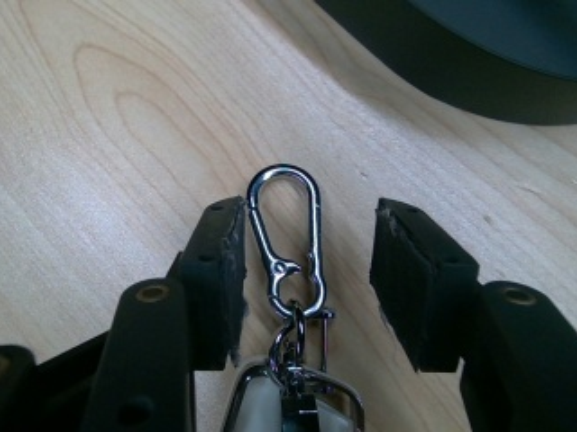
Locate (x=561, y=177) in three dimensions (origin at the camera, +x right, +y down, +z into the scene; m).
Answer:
(0.085, -0.012, 0.124)

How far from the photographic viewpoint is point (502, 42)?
0.12 metres

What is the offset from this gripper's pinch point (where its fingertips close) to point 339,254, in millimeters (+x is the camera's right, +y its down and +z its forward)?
(10, 5, 7)

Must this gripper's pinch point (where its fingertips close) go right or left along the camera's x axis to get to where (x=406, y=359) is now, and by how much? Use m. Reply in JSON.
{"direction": "right", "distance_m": 0.029}

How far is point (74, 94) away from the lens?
0.12 meters

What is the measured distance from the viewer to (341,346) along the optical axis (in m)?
0.12

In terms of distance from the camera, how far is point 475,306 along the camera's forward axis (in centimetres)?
7.1

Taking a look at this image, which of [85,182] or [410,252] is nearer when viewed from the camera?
[410,252]

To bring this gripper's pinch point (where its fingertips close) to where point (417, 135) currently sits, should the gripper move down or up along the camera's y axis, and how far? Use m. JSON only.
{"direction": "up", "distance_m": 0.032}

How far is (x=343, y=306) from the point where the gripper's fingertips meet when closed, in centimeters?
2.4

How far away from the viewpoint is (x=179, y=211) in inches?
4.70

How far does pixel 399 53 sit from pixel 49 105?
4.32 inches

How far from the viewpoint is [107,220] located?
0.12m

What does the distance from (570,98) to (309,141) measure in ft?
0.23

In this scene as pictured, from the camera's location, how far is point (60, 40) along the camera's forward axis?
0.12 m

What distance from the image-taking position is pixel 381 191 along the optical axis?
0.12 meters

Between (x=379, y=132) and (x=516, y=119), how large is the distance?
0.138ft

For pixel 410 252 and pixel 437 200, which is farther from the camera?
pixel 437 200

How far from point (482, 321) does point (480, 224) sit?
0.06 m

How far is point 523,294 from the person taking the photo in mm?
69

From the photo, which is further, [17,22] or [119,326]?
[17,22]

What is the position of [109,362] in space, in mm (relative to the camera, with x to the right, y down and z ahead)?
(-25, 20, 53)

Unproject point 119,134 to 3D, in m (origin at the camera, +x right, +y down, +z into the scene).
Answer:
(-0.053, -0.026, 0.121)

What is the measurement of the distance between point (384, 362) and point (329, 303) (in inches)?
0.94

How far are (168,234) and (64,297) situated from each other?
37 mm
